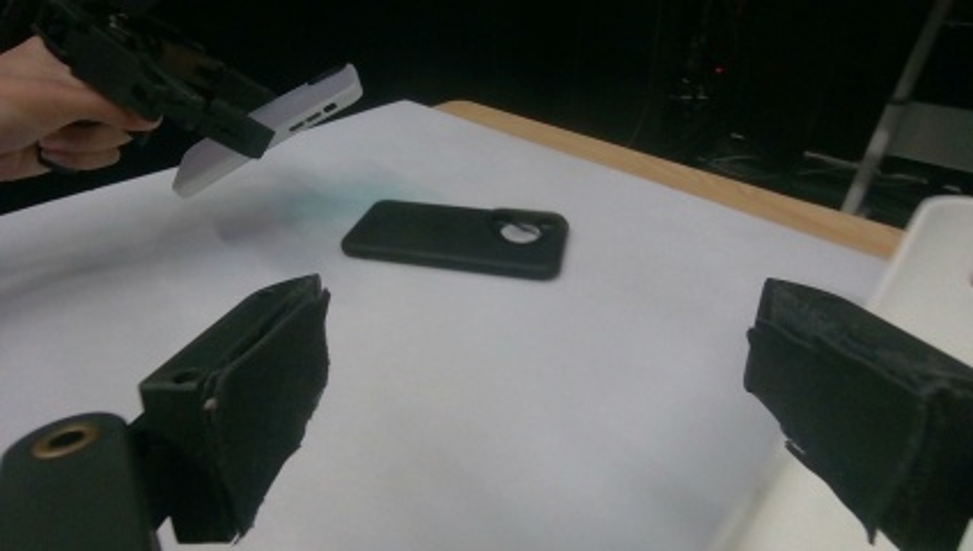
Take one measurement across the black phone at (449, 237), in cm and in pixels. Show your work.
Real size ≈ 16.3 cm
Edge pixels: (353, 228), (565, 248)
Size in pixels = √((565 - 353)² + (248 - 228)²) = 213 px
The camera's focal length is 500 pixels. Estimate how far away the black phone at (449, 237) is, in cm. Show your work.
Distance from the camera = focal length · real size / size in pixels = 500 · 16.3 / 213 = 38.3 cm
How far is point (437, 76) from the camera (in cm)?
154.8
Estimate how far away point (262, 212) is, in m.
0.435
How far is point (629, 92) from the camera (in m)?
1.506
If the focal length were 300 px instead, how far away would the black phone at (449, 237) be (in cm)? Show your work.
Distance from the camera = focal length · real size / size in pixels = 300 · 16.3 / 213 = 23.0 cm
